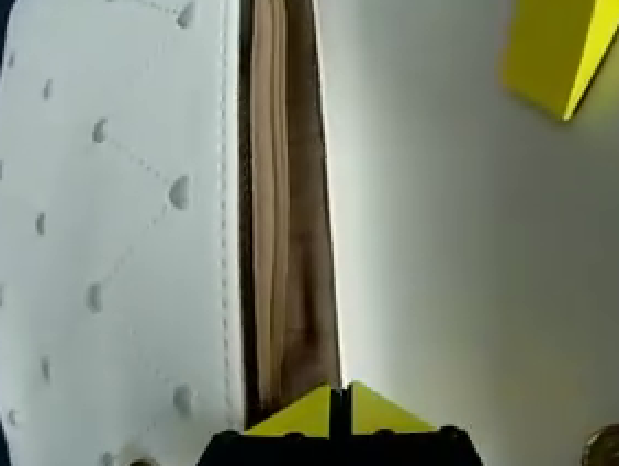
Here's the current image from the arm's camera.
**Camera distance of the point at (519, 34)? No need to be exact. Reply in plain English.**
Measured from the camera, the point at (519, 34) is 10 cm away.

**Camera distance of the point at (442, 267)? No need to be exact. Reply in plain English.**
The range from the camera to the point at (442, 267) is 13 cm.

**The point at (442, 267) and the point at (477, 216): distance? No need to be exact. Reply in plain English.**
The 3D distance between the point at (442, 267) and the point at (477, 216) comes to 2 cm.

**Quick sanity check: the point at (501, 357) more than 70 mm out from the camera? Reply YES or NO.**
YES

